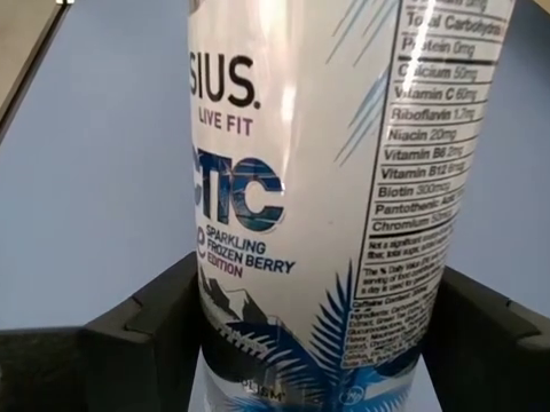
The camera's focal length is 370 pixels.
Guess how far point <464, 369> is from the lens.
0.075 m
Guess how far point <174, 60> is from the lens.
0.301 m
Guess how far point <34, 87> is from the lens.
0.305 m
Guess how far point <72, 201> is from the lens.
0.251 m
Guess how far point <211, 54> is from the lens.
0.063 m
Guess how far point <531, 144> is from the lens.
0.232 m
